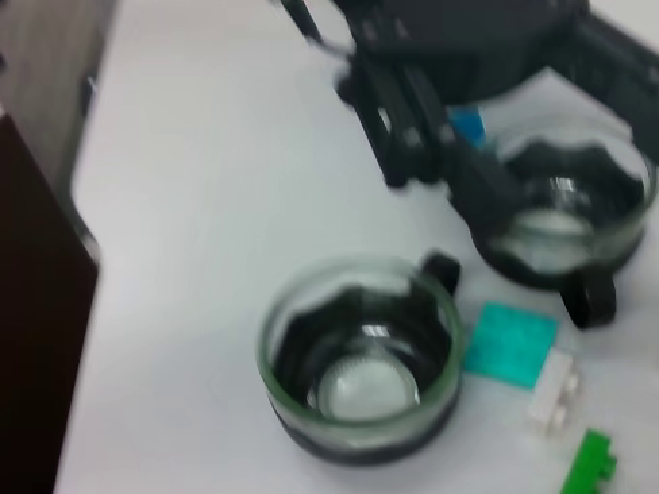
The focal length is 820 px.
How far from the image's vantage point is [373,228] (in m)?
0.388

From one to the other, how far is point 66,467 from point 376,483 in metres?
0.125

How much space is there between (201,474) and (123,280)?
0.362ft

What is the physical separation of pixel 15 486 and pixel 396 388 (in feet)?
2.343

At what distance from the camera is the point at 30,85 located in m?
1.689

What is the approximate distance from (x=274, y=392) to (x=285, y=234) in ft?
0.383

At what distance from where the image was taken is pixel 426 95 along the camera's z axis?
10.37 inches

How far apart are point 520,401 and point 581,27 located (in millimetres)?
143

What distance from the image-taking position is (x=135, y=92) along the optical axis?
47.4 cm

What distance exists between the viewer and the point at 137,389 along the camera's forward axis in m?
0.349

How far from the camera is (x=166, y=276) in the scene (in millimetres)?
387

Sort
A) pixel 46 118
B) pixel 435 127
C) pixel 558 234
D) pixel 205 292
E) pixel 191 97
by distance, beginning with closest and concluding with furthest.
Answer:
pixel 435 127 < pixel 558 234 < pixel 205 292 < pixel 191 97 < pixel 46 118

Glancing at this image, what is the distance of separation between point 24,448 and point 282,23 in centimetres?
62.9

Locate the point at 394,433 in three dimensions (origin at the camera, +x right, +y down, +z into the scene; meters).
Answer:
(0.023, 0.065, 0.283)

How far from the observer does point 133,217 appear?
0.413 metres

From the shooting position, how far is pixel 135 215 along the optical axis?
41.4 centimetres

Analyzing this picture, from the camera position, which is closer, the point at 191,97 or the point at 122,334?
the point at 122,334

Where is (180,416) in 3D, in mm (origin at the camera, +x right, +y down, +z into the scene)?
(-61, 70, 338)

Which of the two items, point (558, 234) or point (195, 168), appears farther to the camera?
point (195, 168)

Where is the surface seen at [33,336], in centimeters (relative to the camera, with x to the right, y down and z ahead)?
(-31.7, 9.7, 89.5)

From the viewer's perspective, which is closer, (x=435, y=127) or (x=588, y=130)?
(x=435, y=127)

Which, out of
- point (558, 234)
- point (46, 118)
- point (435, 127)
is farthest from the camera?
point (46, 118)

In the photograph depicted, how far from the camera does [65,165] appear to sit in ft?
4.966
